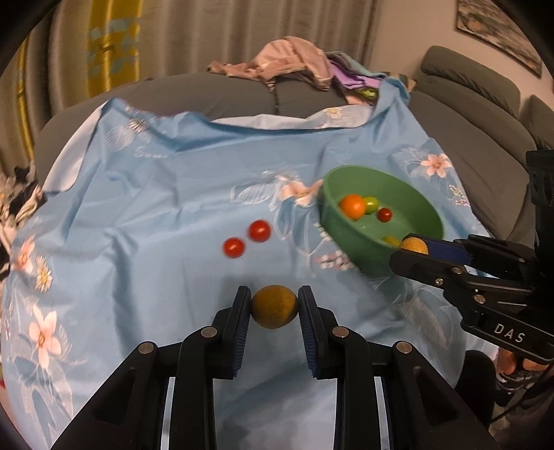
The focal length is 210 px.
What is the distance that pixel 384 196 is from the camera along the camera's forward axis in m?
0.367

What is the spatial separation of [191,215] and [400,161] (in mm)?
645

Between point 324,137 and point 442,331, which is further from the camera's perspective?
point 324,137

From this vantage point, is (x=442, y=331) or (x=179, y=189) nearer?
(x=442, y=331)

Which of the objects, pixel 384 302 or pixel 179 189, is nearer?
pixel 384 302

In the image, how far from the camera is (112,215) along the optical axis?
0.293m

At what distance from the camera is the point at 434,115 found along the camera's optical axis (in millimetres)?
588

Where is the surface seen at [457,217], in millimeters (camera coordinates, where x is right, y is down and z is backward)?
(469, -52, -402)

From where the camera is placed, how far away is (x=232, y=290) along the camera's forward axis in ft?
0.803

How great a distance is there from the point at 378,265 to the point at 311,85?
62.1 centimetres

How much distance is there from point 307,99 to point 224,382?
718 millimetres

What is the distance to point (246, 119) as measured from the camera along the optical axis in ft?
1.696

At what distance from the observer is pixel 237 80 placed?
492 mm

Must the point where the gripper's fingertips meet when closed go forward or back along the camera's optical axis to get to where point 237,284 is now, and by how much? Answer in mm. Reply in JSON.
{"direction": "forward", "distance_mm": 122}

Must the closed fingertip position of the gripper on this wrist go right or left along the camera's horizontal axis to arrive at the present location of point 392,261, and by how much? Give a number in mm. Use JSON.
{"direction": "right", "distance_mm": 81}

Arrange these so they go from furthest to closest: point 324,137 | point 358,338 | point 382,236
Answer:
point 324,137, point 382,236, point 358,338

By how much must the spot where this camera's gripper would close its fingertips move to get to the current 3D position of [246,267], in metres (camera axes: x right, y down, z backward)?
(-0.037, 0.004, -0.140)

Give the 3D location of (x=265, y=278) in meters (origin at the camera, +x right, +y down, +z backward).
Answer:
(-0.013, 0.052, -0.261)

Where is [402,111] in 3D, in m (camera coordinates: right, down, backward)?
(0.475, -0.471, -0.592)

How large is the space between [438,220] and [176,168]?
1.690 feet

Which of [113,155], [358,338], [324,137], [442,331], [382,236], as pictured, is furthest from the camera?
[324,137]

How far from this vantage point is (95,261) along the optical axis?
201 mm

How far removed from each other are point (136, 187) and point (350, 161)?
52.2 centimetres

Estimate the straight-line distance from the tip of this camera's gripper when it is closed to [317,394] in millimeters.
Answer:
124

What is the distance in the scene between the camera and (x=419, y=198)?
31.4cm

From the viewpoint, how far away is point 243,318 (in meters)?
0.092

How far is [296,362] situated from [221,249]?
17.5 centimetres
